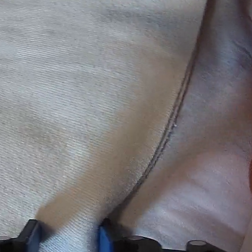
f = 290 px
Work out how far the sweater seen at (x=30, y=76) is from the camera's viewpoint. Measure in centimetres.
Seen from the camera, the sweater seen at (x=30, y=76) lies at a depth of 17.6 centimetres.
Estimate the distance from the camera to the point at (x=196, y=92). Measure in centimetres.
In this image, the depth of the point at (x=196, y=92) is roughly 15.8 centimetres.
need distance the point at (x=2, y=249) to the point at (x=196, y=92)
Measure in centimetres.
Straight-line distance, the point at (x=2, y=249) to the point at (x=196, y=92): 12.7 centimetres.
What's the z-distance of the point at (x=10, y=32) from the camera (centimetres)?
Looking through the camera, the point at (x=10, y=32) is about 19.1 centimetres away.
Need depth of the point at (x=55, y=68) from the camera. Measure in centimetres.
The distance from the camera to the point at (x=55, y=68) is 17.5 centimetres.
